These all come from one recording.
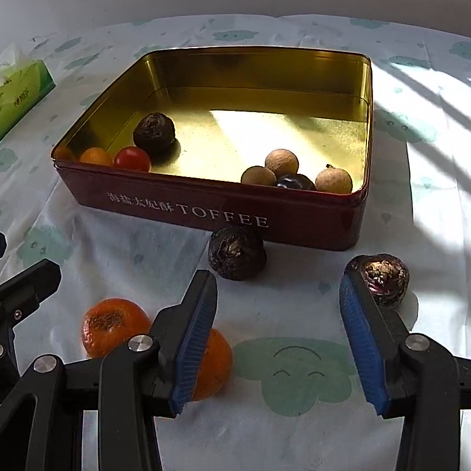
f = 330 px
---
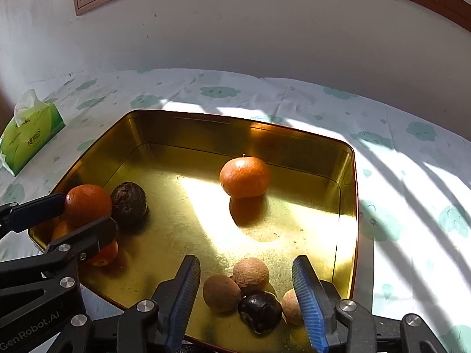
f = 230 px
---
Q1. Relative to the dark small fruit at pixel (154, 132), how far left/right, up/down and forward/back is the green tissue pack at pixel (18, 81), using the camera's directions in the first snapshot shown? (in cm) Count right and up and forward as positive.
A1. -25.9, 10.6, 7.9

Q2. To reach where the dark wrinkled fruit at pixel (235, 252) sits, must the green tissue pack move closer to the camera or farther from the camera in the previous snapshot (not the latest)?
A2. closer

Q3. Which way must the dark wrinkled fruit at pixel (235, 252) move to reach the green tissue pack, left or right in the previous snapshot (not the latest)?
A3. left

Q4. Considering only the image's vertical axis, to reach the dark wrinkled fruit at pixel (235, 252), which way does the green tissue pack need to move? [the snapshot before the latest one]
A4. down

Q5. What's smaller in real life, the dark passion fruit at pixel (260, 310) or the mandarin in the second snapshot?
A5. dark passion fruit

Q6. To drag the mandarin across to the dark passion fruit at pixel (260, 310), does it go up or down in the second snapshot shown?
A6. down

